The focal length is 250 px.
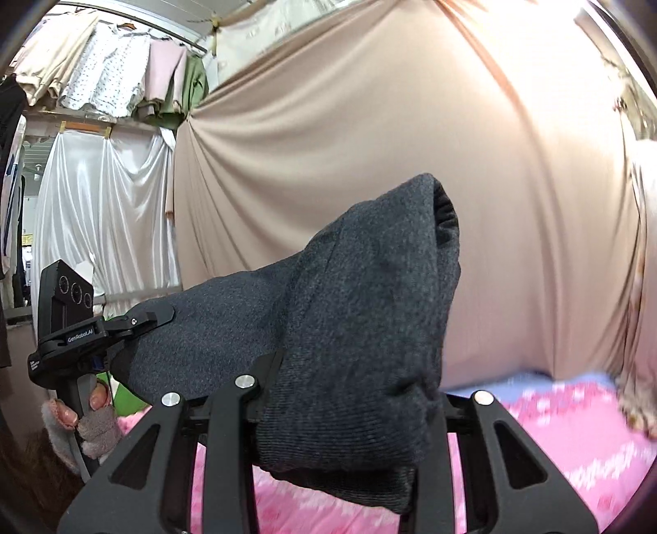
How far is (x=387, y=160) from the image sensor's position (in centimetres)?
50.0

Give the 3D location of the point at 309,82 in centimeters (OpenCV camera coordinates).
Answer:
(-5.0, -50.3, 55.3)

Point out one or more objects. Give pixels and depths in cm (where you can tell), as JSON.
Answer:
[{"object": "pants", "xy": [360, 307], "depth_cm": 8.5}, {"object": "bed", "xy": [555, 431]}]

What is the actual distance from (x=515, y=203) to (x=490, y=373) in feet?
1.365

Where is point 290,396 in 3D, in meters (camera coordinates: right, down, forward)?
(-0.012, 0.041, 0.073)

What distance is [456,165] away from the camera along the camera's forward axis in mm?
438

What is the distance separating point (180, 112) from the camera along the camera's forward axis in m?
0.918

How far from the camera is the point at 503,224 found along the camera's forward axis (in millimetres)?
417

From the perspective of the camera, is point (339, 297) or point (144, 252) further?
point (144, 252)

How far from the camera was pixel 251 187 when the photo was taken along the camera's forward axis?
688 millimetres

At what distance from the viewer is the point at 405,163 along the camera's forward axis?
0.484 meters

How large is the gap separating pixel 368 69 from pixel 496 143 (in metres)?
0.349

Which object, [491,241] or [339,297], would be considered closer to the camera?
[339,297]

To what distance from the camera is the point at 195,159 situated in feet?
2.823

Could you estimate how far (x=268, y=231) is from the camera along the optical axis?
0.681m

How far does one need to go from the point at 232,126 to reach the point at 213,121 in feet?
0.471

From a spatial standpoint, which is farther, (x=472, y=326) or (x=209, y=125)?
(x=209, y=125)

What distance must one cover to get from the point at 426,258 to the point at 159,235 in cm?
114.8
